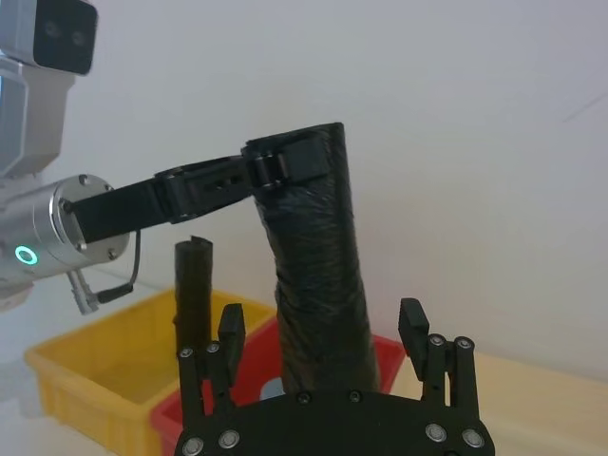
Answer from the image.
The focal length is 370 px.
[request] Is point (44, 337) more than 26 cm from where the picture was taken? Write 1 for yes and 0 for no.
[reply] 1
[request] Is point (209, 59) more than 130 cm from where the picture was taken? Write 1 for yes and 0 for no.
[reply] 0
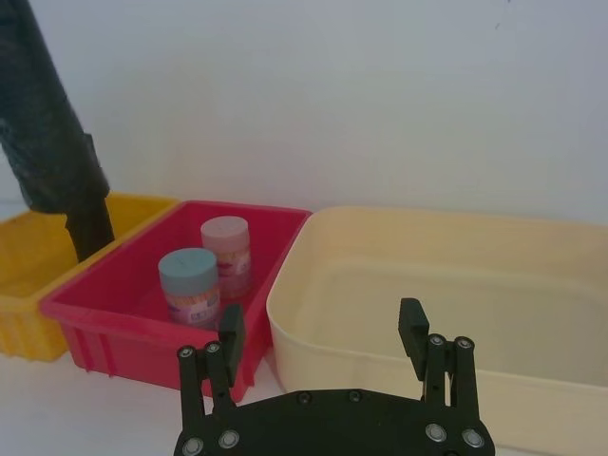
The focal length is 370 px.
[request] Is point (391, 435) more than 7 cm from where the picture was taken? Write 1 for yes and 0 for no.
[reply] 1
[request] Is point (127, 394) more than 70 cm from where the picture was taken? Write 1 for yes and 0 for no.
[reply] 0
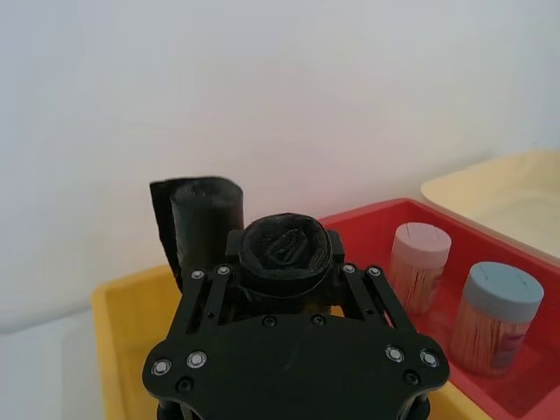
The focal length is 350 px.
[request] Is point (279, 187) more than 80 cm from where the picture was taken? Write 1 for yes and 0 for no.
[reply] 0
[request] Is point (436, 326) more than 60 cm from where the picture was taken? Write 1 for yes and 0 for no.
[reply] 0
